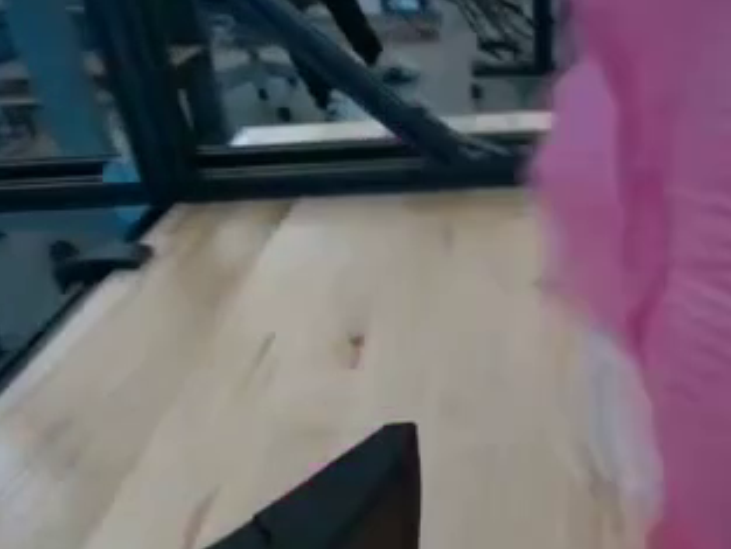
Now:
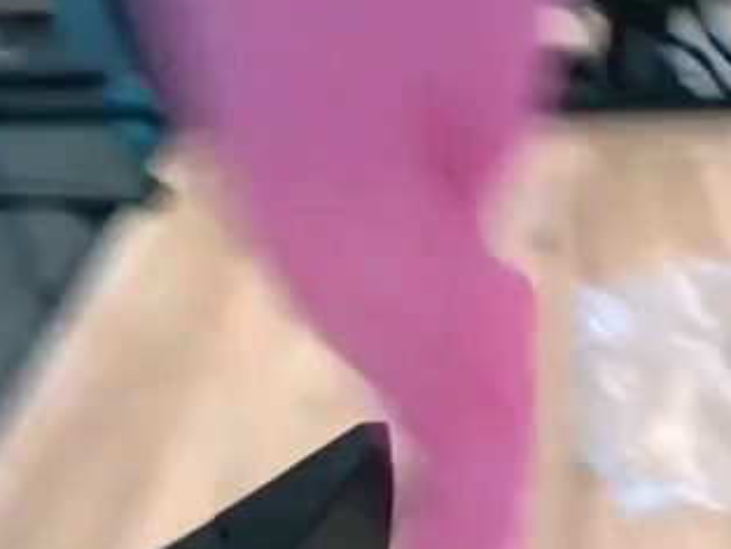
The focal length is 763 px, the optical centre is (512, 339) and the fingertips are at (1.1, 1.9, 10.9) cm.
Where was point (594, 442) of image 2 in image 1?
[614, 456]
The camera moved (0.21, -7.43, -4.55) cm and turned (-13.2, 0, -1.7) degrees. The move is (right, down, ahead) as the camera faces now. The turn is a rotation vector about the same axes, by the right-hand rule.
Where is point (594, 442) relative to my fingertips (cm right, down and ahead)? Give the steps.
Match in image 1: (614, 456)
Lens distortion: small
With the camera's turn undone = (614, 456) rotated by (13.2, 0, 1.7) degrees = (612, 282)
Disparity in y = 282 - 442 = -160 px
Pixels from centre = 282 - 339 = -57 px
Depth = (focal length * move down - pixels from centre * move ahead) / disparity = (763 * (-7.43) - (-57) * (-4.55)) / (-160) = (-5669.09 - 259.35) / (-160) = -5928.44 / (-160) = 37.1 cm
Right of the camera = (x - centre x) * depth / focal length = (594 - 512) * 37.1 / 763 = 4.0 cm
Down from the camera = (y - centre y) * depth / focal length = (442 - 339) * 37.1 / 763 = 5.0 cm
Offset = (right, down, depth) - fingertips = (4.0, 5.0, 37.1) - (1.1, 1.9, 10.9) = (2.9, 3.1, 26.2) cm
Would the fingertips close on that exact spot? no
